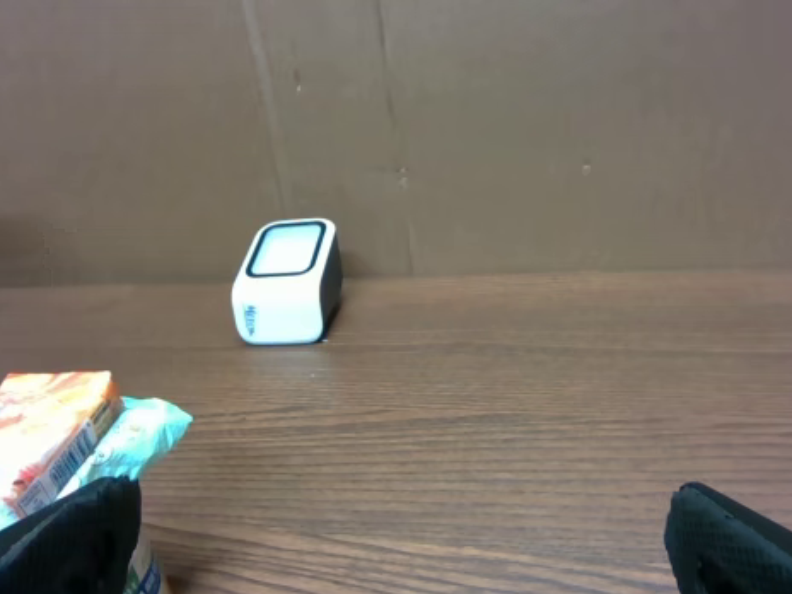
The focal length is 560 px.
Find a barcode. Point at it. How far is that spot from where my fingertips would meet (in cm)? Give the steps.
Where the fingertips would meet: at (403, 508), depth ≈ 9.5 cm
Barcode: at (70, 461), depth ≈ 22.9 cm
Ahead = object depth - fingertip depth = 22.9 - 9.5 = 13.4 cm
Right of the fingertips ≈ -13.9 cm
Down from the fingertips ≈ 3.0 cm
Distance = √(ahead² + right² + down²) = √(13.4² + (-13.9)² + 3.0²) = 19.5 cm
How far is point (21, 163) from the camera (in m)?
0.733
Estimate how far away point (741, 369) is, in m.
0.415
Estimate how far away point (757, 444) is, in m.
0.343
